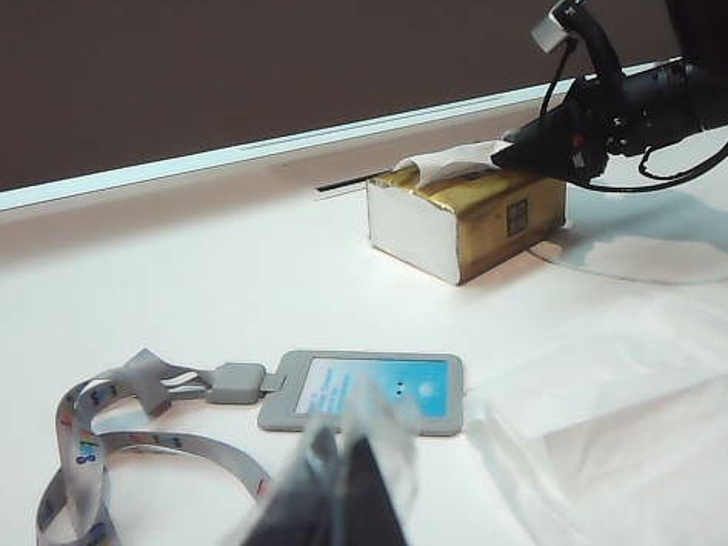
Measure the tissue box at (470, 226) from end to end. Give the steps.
Real span ≈ 15.3 cm
Edge pixels: (368, 221), (551, 230)
Apparent span = √((551 − 368)² + (230 − 221)²) = 183 px
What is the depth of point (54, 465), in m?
0.352
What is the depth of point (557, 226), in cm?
59.4
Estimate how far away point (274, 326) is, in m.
0.464
